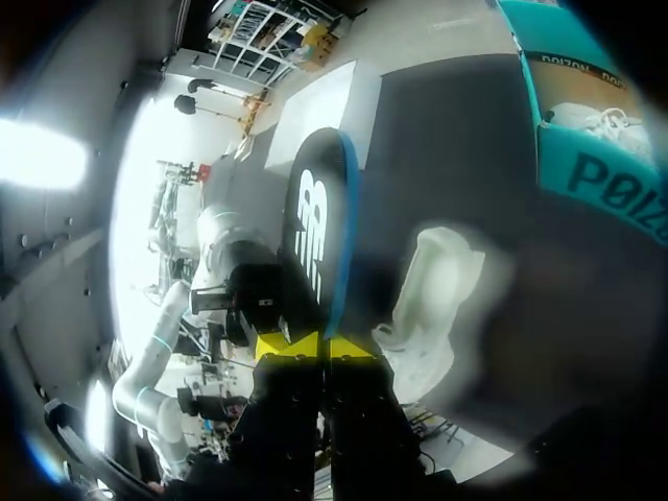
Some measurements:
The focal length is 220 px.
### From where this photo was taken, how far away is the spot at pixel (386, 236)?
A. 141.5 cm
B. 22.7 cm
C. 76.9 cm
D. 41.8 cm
D

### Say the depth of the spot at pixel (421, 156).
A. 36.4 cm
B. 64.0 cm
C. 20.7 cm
A

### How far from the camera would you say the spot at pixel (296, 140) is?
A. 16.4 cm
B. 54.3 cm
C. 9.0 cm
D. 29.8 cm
B

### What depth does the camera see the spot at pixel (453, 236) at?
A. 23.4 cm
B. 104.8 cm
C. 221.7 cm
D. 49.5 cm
A

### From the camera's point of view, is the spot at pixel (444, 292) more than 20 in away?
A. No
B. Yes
A

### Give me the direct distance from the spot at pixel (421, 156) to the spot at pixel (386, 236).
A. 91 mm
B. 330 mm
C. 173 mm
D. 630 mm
C

